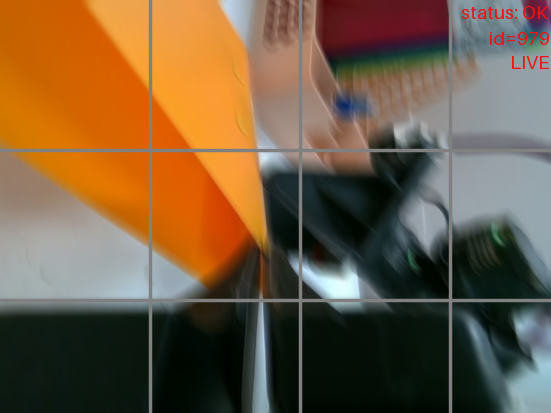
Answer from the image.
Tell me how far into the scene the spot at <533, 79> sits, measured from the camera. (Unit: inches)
Approx. 26.3 inches
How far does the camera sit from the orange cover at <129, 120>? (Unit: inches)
Approx. 4.5 inches
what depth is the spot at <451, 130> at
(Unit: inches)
Approx. 28.8 inches
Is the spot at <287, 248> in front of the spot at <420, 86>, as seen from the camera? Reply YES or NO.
YES
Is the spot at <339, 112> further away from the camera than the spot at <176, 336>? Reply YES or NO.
YES
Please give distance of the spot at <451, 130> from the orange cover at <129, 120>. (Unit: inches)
Approx. 30.2 inches
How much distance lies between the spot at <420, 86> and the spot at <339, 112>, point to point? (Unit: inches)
Approx. 13.4 inches
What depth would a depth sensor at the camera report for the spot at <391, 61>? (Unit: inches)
Approx. 16.0 inches
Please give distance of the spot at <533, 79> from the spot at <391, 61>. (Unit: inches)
Approx. 18.3 inches
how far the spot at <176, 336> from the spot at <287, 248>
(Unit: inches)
Approx. 10.4 inches
